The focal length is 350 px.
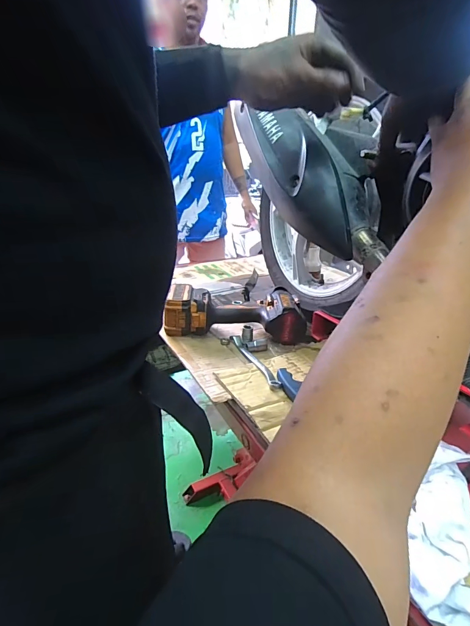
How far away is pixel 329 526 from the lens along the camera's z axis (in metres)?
0.15

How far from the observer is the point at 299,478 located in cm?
16.4

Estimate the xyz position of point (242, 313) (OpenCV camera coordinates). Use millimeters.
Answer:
(14, 1, 695)

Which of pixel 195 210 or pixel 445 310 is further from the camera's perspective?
pixel 195 210

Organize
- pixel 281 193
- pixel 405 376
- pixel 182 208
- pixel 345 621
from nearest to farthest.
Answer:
pixel 345 621 → pixel 405 376 → pixel 281 193 → pixel 182 208

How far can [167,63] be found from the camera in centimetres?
39.9

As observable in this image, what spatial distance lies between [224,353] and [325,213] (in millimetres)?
308

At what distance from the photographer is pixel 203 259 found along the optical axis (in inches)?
67.38

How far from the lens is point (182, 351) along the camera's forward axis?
632 millimetres

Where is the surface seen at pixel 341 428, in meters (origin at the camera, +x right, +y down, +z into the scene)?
(0.053, 0.057, 0.174)

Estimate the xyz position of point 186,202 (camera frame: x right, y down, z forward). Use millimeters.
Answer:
(-206, -471, 1488)

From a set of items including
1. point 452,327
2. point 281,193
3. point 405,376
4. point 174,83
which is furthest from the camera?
point 281,193

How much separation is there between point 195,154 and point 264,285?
0.72 m

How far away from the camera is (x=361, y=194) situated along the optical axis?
0.48 m

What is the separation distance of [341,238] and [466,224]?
0.20 metres

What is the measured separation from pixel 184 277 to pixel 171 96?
2.135ft

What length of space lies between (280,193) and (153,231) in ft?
0.91

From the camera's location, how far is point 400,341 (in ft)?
0.63

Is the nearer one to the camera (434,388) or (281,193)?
(434,388)

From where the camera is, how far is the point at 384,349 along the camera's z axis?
0.19 metres

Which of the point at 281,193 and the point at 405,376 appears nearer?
the point at 405,376

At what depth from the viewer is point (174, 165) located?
55.41 inches

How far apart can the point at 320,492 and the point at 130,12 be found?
29.8 cm
